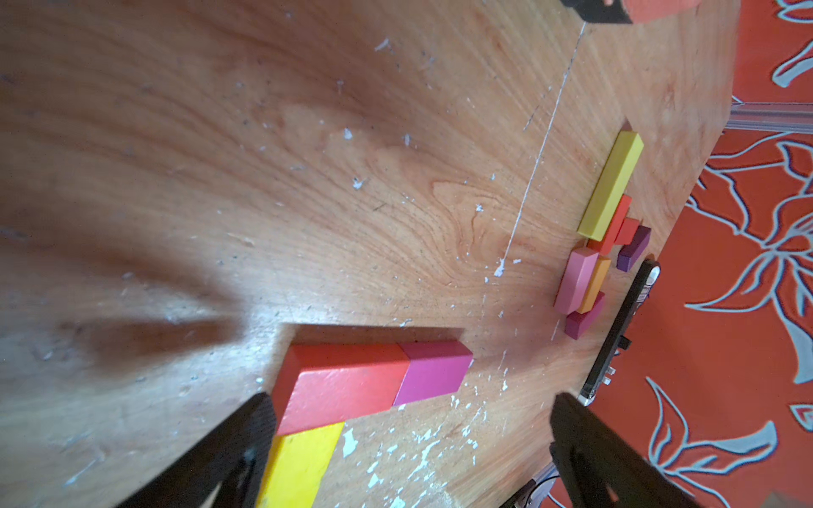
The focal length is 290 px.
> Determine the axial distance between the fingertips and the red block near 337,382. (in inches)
That'd be 0.9 inches.
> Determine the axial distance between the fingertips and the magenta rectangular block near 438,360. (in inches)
That'd be 2.2 inches.
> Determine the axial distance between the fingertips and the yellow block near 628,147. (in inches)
That'd be 7.5 inches.
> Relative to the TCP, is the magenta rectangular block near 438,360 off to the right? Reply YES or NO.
YES.
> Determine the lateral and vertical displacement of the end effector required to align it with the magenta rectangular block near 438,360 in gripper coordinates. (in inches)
Move 0.6 inches right and 1.7 inches down.
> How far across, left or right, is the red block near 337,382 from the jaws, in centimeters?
3.2 centimeters left, more or less.
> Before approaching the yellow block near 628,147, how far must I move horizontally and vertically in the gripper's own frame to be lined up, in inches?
Shift 7.3 inches right and 1.9 inches up.
